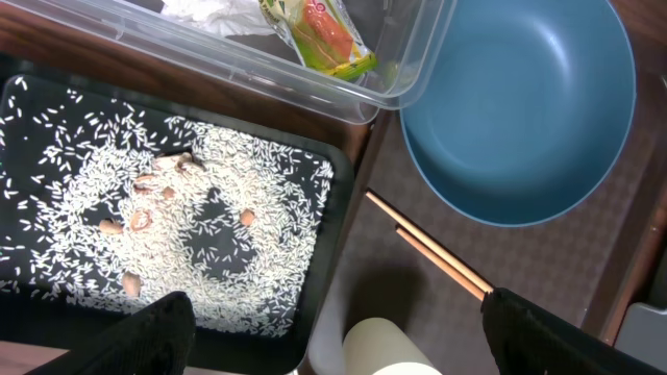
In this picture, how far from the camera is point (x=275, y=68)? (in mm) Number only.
216
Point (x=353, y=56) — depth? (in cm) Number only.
26.6
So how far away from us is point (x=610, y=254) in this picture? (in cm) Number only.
34.8
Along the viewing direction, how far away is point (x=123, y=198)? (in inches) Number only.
10.4
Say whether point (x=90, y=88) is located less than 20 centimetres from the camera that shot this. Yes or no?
no
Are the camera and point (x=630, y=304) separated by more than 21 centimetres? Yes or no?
yes
